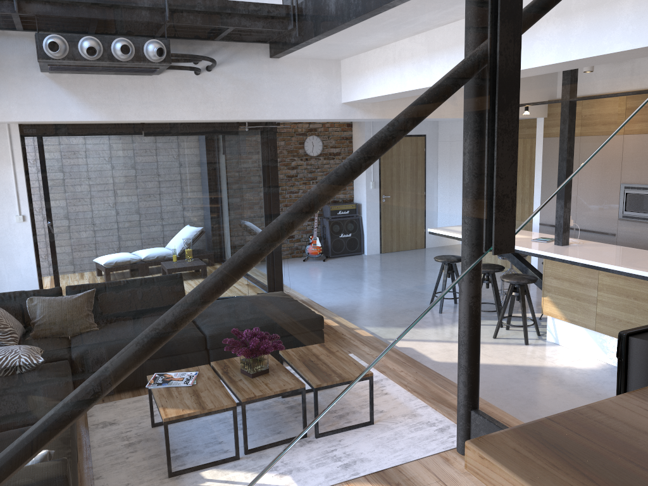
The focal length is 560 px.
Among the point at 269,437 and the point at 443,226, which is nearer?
the point at 269,437

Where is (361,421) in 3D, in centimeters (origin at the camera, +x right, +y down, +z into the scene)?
(24, 110, 361)

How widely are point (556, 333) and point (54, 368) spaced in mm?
5659

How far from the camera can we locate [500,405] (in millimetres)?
4232

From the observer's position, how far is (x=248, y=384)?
483 millimetres

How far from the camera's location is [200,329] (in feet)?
1.50

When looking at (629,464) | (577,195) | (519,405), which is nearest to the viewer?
(629,464)

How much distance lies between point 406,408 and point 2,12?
370cm

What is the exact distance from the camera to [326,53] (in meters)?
0.47

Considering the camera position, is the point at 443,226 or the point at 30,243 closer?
the point at 30,243

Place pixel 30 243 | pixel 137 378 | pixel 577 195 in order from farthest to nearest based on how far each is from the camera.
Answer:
1. pixel 577 195
2. pixel 137 378
3. pixel 30 243

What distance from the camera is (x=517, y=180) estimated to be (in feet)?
1.88

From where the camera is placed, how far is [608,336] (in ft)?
16.2

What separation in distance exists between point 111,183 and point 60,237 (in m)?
0.05

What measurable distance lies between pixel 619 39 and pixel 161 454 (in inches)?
24.3

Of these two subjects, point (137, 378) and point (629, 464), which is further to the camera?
point (629, 464)

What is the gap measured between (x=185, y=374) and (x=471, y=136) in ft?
1.13

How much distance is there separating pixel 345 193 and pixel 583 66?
31 cm

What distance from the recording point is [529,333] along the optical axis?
5.78 meters

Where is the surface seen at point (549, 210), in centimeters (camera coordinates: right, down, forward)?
(302, -55, 752)

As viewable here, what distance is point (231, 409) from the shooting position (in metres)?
0.48

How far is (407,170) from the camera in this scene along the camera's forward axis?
518 mm

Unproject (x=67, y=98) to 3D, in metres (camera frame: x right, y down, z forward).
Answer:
(-0.18, -0.11, 0.39)
